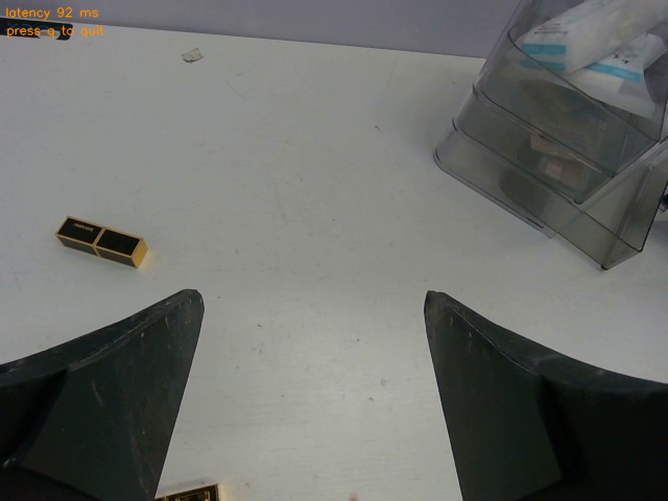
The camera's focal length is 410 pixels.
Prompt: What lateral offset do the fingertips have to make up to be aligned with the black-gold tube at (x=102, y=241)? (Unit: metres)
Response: left by 0.202

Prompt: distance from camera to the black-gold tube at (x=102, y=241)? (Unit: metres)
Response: 0.374

